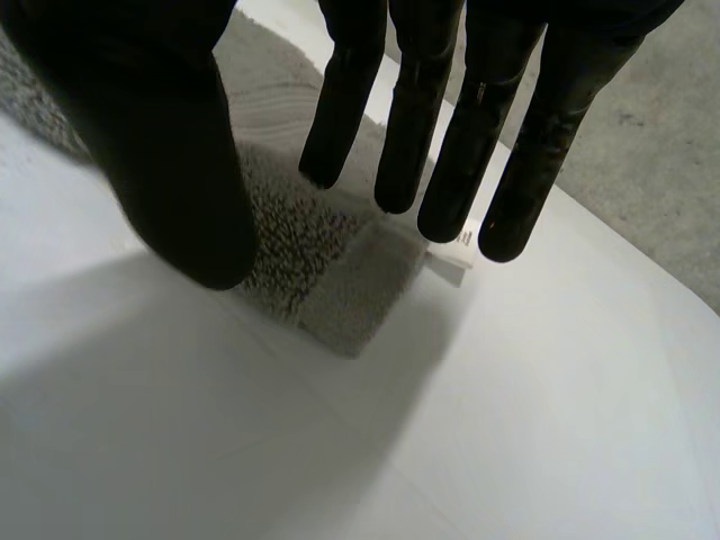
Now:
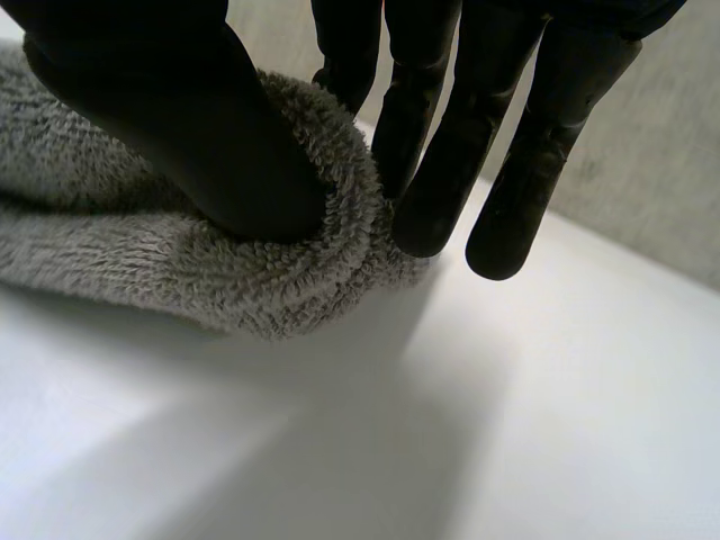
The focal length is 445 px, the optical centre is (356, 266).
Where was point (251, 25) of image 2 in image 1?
out of view
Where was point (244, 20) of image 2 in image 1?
out of view
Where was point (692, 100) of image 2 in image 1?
out of view
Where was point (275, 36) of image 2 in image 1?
out of view
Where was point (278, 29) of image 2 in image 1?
out of view
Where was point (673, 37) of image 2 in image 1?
out of view
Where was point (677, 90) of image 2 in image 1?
out of view
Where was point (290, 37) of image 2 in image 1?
out of view
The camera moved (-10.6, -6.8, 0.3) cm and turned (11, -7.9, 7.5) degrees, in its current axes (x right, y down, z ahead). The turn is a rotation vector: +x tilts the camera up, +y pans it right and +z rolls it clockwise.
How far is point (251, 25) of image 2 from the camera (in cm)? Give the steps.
Same point in image 1: out of view, so can't triangulate
Depth by eye ≈ 81.8 cm
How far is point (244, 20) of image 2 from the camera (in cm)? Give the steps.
Same point in image 1: out of view, so can't triangulate
Depth by eye ≈ 82.4 cm
